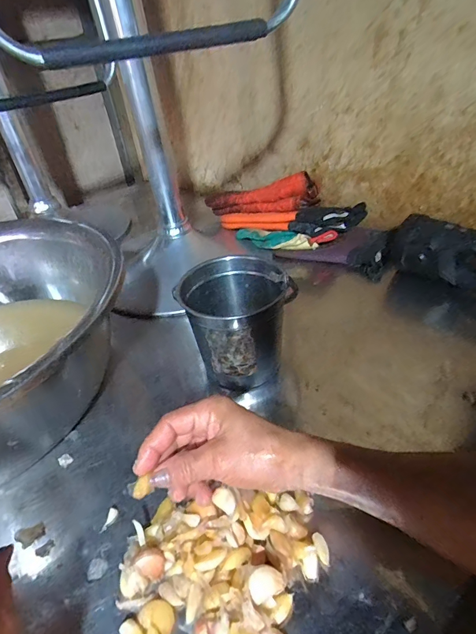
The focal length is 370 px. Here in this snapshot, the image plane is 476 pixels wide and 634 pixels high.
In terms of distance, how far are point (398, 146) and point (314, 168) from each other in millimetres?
189

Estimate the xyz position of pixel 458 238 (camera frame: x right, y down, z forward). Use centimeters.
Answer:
(33.8, -12.0, 57.1)

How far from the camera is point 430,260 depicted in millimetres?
591

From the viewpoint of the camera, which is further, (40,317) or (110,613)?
(40,317)

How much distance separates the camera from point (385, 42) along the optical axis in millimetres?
585

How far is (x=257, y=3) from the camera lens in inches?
27.00

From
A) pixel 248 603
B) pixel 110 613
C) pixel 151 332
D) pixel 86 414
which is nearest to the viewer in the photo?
pixel 248 603

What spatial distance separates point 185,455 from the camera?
0.31 meters

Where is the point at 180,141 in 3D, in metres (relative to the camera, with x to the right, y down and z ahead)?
(-0.163, -0.497, 1.058)

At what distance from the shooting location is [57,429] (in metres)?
0.46

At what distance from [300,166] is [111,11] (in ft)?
1.47

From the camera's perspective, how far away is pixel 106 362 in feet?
1.75

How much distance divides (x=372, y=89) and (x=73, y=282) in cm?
58.8

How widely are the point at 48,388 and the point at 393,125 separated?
0.68 metres

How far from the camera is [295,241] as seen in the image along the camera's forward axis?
71.7 centimetres

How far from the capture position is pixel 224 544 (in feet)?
1.05

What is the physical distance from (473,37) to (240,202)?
1.455 ft

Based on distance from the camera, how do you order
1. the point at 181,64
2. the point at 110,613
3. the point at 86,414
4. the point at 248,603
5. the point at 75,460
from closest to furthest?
the point at 248,603 → the point at 110,613 → the point at 75,460 → the point at 86,414 → the point at 181,64

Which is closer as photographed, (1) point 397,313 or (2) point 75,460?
(2) point 75,460

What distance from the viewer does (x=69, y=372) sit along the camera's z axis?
0.48 m

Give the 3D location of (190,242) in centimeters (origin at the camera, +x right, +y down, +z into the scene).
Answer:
(-9.4, -14.7, 73.2)

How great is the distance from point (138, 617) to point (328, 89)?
0.81 m

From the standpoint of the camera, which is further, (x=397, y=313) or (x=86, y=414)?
(x=397, y=313)
